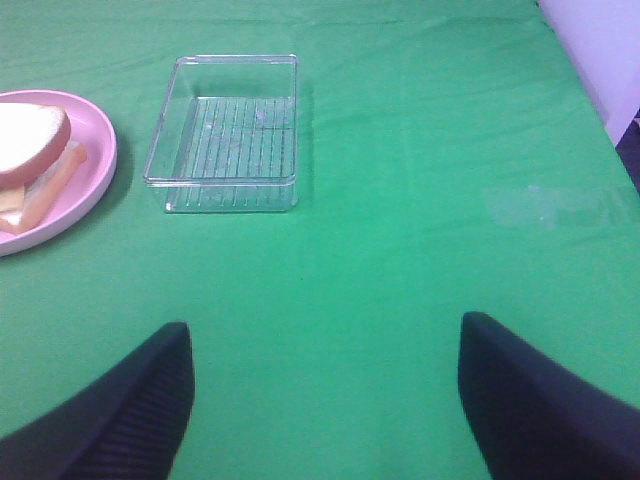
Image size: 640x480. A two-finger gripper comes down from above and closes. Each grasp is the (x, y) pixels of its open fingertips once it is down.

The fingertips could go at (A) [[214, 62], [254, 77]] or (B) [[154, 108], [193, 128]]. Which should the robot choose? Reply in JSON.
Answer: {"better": "B", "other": "finger_hits_object"}

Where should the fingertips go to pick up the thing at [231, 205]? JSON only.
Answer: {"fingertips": [[147, 132], [192, 134]]}

